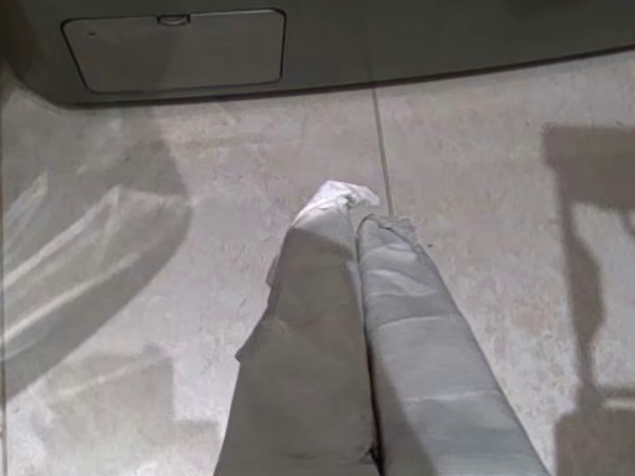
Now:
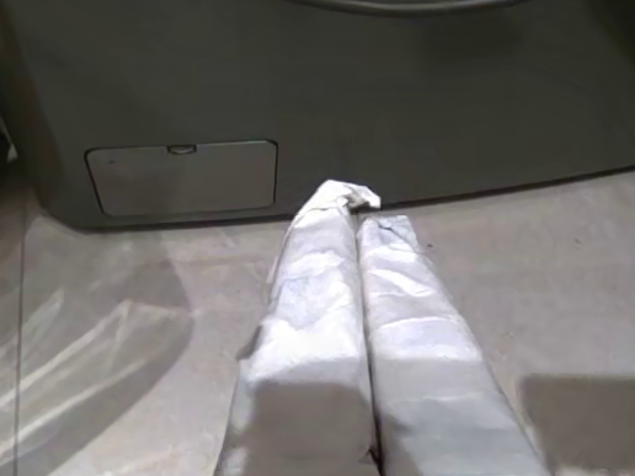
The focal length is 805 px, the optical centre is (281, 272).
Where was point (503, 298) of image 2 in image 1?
[533, 186]
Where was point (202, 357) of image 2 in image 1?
[201, 250]
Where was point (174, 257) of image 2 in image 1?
[168, 138]
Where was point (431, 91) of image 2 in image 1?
out of view
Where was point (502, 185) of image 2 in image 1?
[540, 56]
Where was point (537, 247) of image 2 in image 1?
[574, 129]
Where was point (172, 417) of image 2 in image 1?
[170, 317]
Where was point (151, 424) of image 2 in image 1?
[147, 325]
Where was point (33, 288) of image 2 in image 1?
[14, 172]
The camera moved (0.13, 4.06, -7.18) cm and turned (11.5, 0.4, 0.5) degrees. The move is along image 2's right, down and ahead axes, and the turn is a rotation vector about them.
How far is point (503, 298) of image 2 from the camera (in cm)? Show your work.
In image 1: (533, 186)
Lens distortion: small
Corrected for the turn = (533, 186) rotated by (-11.5, -0.4, -0.5) degrees = (526, 346)
Parallax in y = 346 - 298 = 48 px
Pixels from centre = 346 - 272 = 74 px
Depth = (focal length * move down - pixels from centre * move ahead) / parallax = (805 * 4.06 - 74 * (-7.18)) / 48 = (3268.3 - (-531.32)) / 48 = 3799.62 / 48 = 79.2 cm
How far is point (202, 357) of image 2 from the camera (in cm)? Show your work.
In image 1: (201, 250)
Lens distortion: small
Corrected for the turn = (201, 250) rotated by (-11.5, -0.4, -0.5) degrees = (195, 414)
Parallax in y = 414 - 357 = 57 px
Pixels from centre = 414 - 272 = 142 px
Depth = (focal length * move down - pixels from centre * move ahead) / parallax = (805 * 4.06 - 142 * (-7.18)) / 57 = (3268.3 - (-1019.56)) / 57 = 4287.86 / 57 = 75.2 cm
